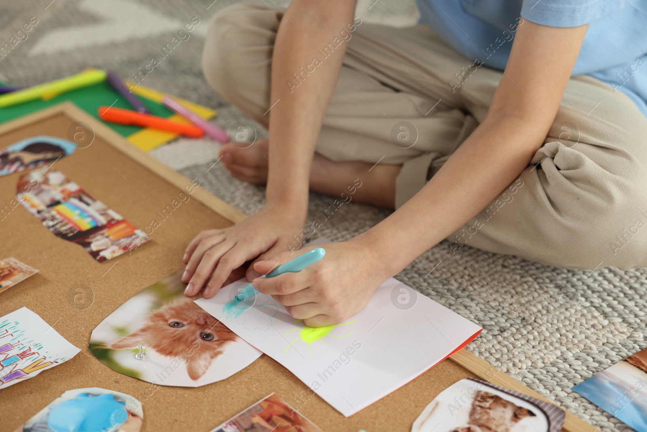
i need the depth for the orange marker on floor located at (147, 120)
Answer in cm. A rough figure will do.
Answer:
90 centimetres
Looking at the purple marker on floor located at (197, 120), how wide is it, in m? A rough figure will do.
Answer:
0.01 metres
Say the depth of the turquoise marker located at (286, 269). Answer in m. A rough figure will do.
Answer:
0.56 metres
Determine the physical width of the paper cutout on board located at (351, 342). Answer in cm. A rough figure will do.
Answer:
13 centimetres
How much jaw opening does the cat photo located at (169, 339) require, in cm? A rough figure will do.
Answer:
12 centimetres
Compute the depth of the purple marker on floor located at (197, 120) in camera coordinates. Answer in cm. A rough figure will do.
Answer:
91 centimetres
